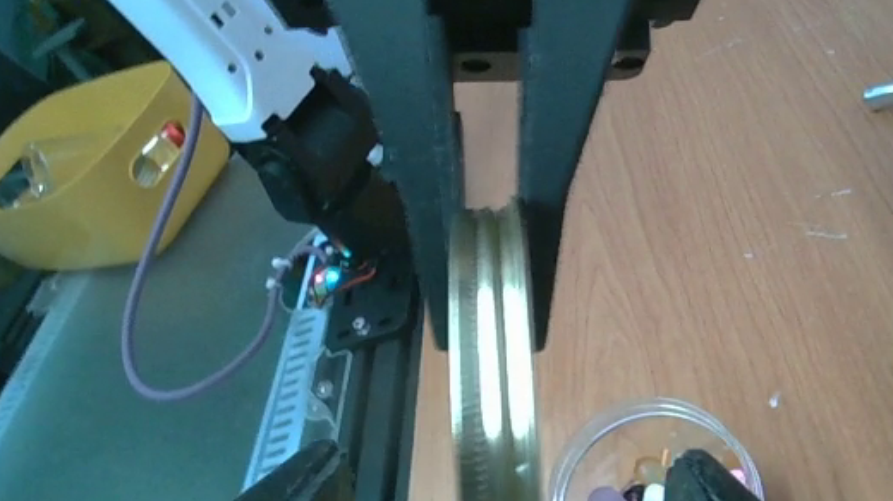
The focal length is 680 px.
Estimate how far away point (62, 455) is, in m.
0.550
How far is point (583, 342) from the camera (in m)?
0.393
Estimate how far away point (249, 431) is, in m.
0.470
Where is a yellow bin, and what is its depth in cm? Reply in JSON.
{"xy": [78, 186], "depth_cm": 61.3}
